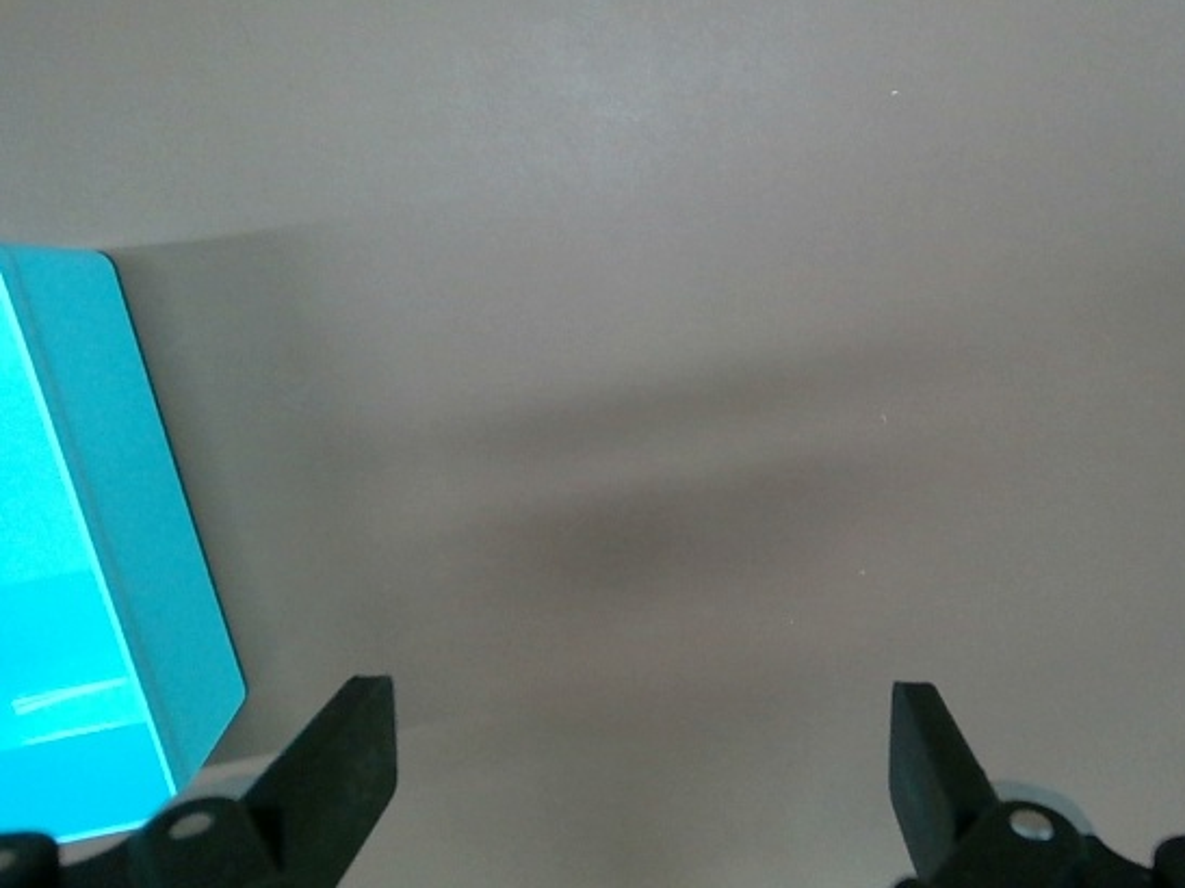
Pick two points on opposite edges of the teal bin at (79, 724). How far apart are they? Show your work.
Physical size ≈ 30.2 cm
Edges: (122, 295), (122, 828)
Apparent size = 828 − 295 = 533 px
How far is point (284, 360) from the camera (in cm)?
51.2
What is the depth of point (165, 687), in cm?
45.9
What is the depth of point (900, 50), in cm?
49.6
